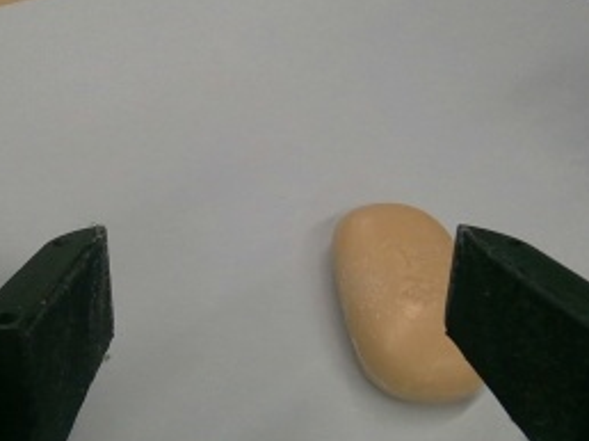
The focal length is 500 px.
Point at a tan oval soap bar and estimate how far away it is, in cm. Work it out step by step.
Position in the image: (391, 243)
Endpoints: (381, 203), (422, 400)
Size in the image = √((422 − 381)² + (400 − 203)²) = 201 px
Physical size ≈ 8.7 cm
Distance = focal length × physical size ÷ size in the image = 500 × 8.7 ÷ 201 = 21.6 cm
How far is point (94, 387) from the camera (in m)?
0.19
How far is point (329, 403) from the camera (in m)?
0.19
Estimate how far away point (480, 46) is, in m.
0.36
